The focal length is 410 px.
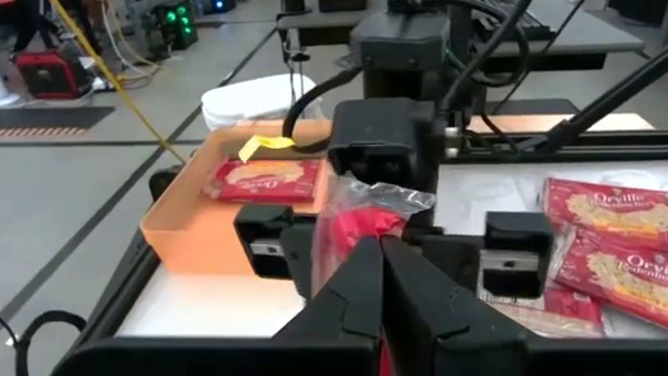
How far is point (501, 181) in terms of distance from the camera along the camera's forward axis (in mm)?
574

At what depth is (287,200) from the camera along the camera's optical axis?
555mm

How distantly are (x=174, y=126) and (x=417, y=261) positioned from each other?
10.231 ft

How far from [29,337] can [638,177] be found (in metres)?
1.47

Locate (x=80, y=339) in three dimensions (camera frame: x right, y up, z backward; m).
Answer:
(-0.236, -0.141, -0.382)

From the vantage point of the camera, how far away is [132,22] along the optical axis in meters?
4.35

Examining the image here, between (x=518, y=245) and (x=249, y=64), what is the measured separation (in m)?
4.18

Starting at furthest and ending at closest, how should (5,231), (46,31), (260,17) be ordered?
(260,17) > (46,31) > (5,231)

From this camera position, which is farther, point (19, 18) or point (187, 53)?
point (187, 53)

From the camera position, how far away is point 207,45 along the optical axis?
4834 millimetres

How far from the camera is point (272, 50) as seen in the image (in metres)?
4.42

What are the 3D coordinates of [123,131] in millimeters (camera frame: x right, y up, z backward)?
(-1505, 404, -2960)

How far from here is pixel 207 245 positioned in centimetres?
43.3

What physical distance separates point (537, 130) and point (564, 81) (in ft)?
8.95

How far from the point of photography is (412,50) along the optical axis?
24.5 cm

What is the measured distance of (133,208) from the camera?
2.13 m

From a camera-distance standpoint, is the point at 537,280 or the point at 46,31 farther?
the point at 46,31

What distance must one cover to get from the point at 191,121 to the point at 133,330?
9.224 feet

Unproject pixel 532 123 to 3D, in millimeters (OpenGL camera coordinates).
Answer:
(341, 110, -696)

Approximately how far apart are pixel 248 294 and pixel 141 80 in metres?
4.03

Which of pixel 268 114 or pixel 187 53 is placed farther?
pixel 187 53

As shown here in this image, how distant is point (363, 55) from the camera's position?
25.6cm

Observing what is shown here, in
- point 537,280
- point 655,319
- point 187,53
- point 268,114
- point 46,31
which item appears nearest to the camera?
point 537,280
